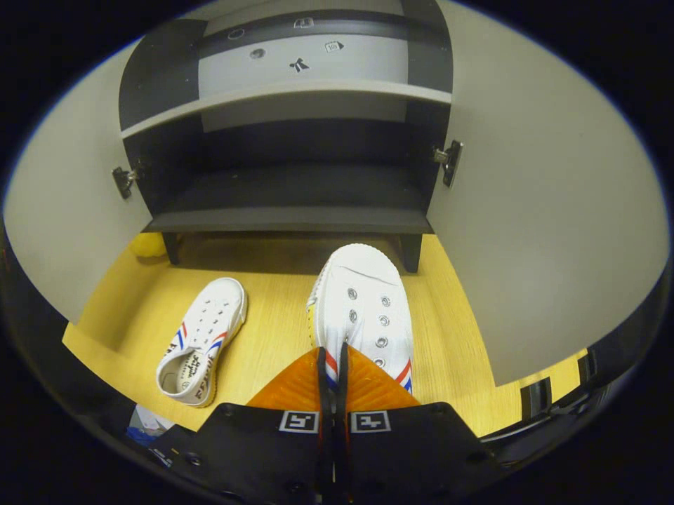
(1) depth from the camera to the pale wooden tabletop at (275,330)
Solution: 11.6 inches
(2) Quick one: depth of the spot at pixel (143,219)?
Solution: 10.2 inches
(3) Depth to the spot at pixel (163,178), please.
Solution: 11.7 inches
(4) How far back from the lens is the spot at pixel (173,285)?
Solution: 13.4 inches
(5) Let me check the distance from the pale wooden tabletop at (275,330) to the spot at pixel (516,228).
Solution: 12.4 inches
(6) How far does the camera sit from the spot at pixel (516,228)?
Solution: 5.0 inches
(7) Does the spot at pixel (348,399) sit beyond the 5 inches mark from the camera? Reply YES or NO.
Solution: NO
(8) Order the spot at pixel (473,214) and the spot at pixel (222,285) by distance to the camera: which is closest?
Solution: the spot at pixel (473,214)
